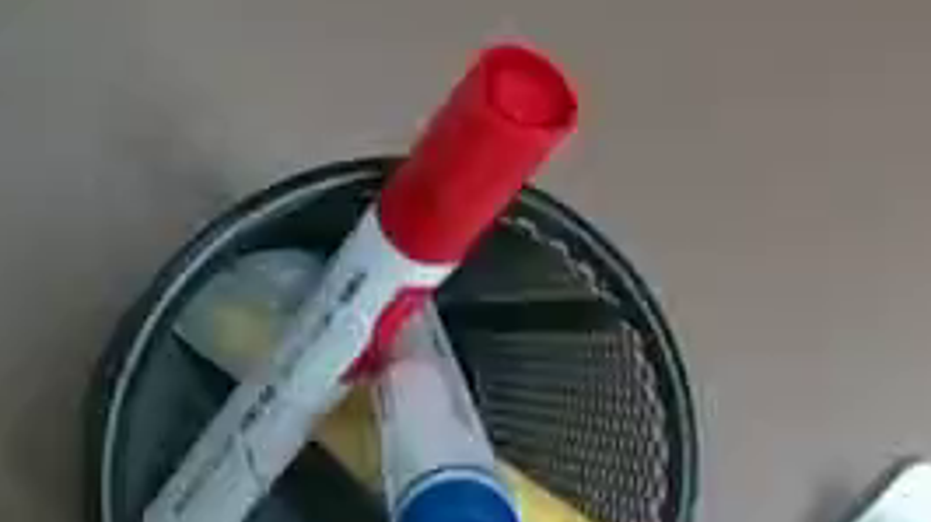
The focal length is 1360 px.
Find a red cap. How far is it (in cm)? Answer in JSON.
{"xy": [516, 103], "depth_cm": 16.9}
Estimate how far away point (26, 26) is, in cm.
26.9
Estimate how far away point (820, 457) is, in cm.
32.9
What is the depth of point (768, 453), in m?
0.324
